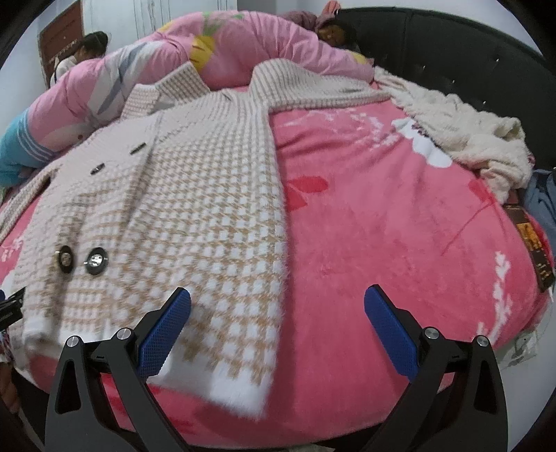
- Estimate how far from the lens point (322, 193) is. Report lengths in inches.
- 8.3 inches
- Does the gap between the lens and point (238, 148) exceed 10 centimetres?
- yes
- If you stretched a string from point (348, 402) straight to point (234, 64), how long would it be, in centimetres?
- 70.0 centimetres
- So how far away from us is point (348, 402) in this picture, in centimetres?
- 9.9 centimetres
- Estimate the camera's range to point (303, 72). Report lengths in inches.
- 16.0 inches
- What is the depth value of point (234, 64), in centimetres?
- 46.0 centimetres
